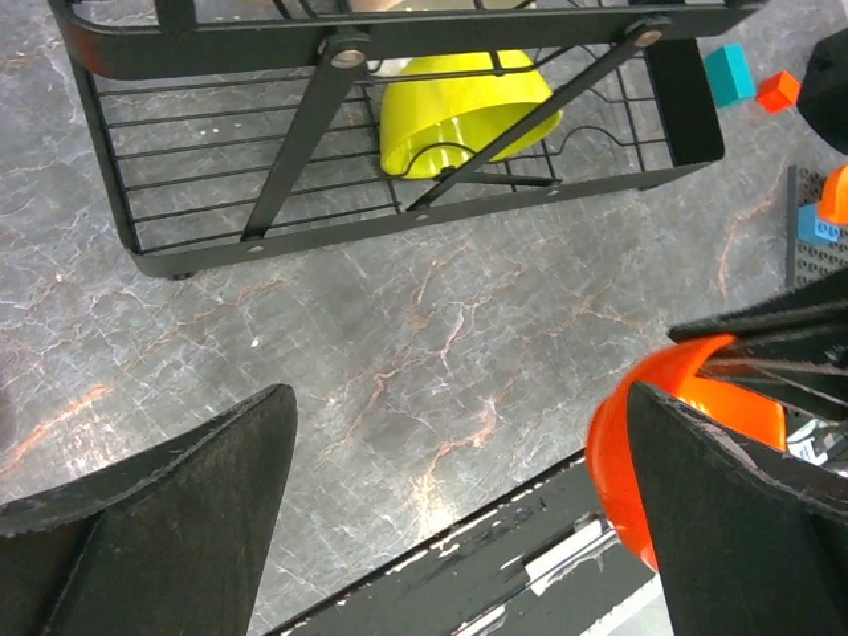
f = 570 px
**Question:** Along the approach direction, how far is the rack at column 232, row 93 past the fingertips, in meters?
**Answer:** 0.25 m.

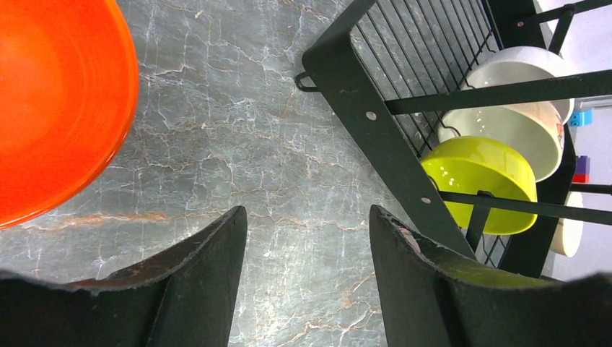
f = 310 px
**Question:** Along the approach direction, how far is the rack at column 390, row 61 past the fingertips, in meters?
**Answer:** 0.21 m.

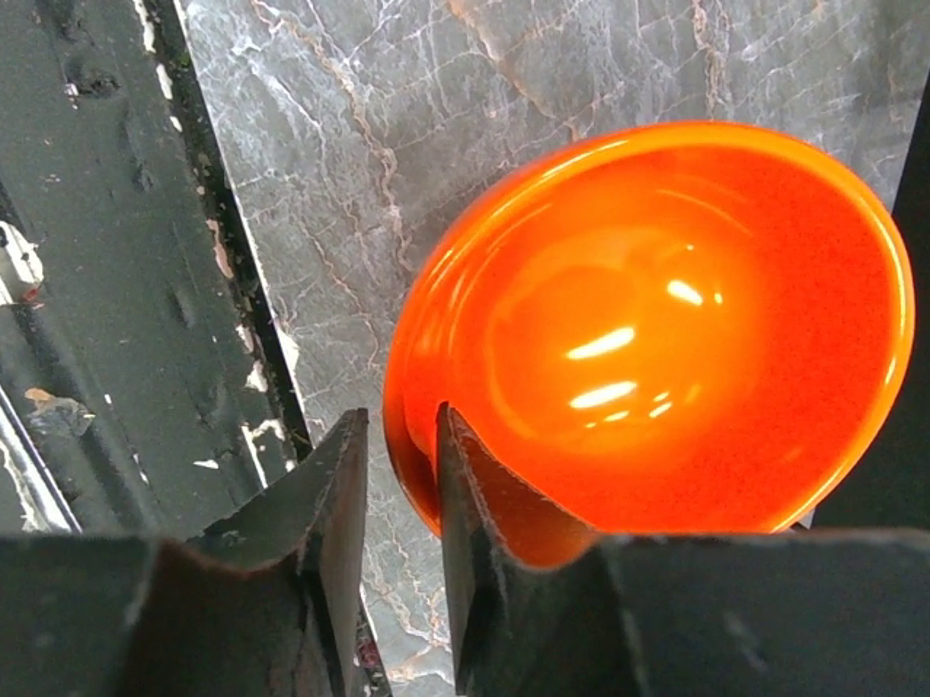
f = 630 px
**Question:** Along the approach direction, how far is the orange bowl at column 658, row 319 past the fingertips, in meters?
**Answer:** 0.03 m.

